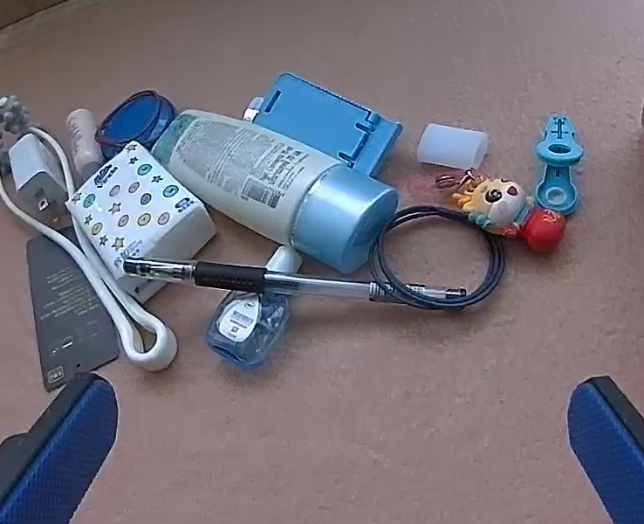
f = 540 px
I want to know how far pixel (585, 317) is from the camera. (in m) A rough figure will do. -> 0.20 metres
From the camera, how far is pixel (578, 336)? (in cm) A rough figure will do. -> 19 centimetres
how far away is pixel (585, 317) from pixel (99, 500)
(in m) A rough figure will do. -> 0.22 metres
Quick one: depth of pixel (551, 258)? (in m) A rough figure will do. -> 0.21 metres
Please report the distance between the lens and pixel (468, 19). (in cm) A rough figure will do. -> 29 centimetres
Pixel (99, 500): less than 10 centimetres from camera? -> no
